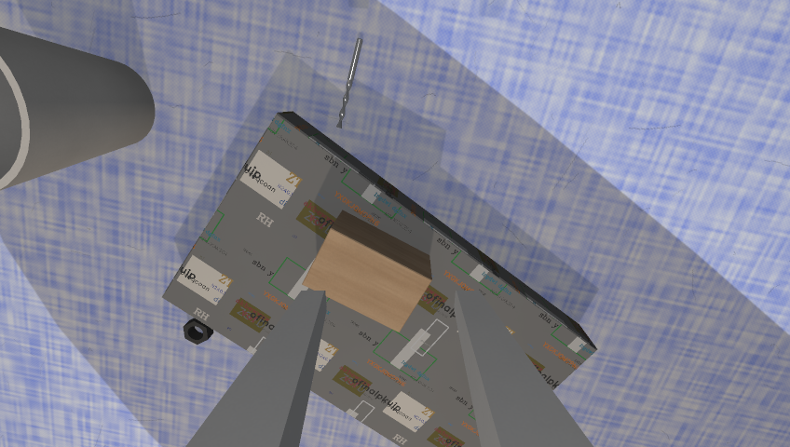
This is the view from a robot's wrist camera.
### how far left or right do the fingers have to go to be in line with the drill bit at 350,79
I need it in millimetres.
left: 22 mm

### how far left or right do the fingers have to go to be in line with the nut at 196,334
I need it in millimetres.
left: 135 mm

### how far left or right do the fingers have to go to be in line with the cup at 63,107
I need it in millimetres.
left: 134 mm

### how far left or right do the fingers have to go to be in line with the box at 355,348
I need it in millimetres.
left: 22 mm

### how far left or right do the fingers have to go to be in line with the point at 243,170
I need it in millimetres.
left: 78 mm

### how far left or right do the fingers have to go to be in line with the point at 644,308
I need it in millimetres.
right: 164 mm

